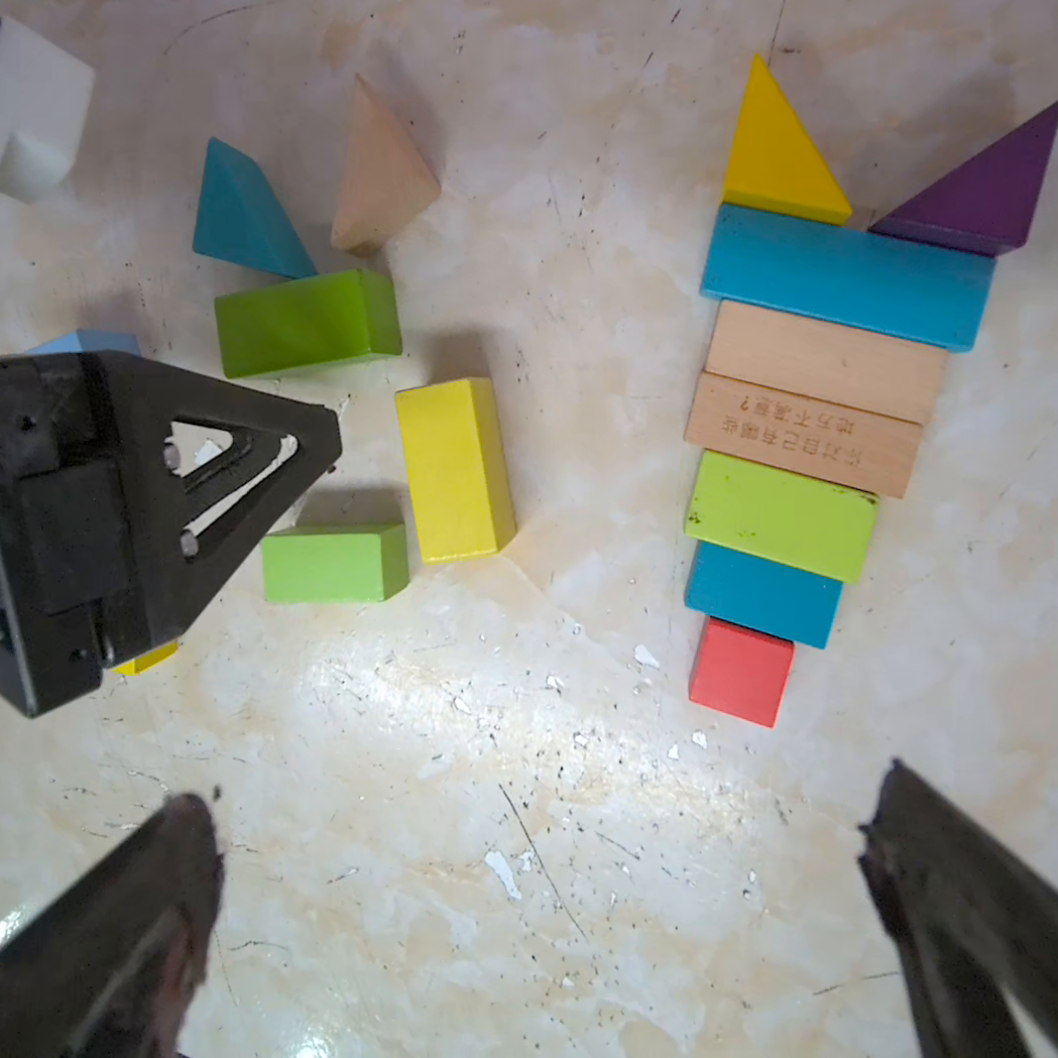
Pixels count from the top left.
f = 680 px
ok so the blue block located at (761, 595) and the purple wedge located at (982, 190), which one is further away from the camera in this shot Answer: The blue block.
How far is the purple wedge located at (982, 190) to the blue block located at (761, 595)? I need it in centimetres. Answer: 13.9 cm.
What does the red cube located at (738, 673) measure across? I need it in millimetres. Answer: 32 mm.
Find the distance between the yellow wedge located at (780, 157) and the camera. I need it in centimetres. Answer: 21.7 cm.
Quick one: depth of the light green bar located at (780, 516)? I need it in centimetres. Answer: 23.7 cm.
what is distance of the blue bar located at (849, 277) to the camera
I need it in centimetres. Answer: 22.8 cm.
